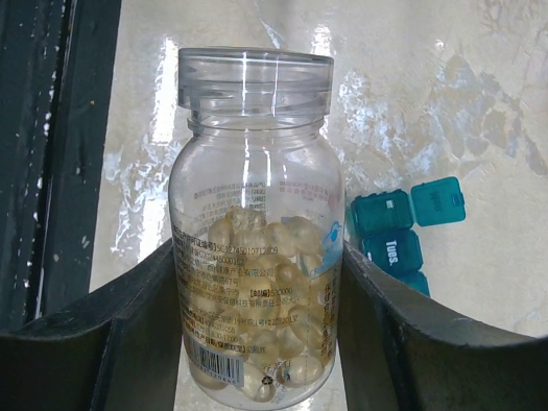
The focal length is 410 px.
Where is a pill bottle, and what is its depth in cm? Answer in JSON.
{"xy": [258, 194], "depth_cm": 10.1}
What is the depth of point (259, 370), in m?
0.113
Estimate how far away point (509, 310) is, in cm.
30.1
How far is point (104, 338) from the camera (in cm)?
6.8
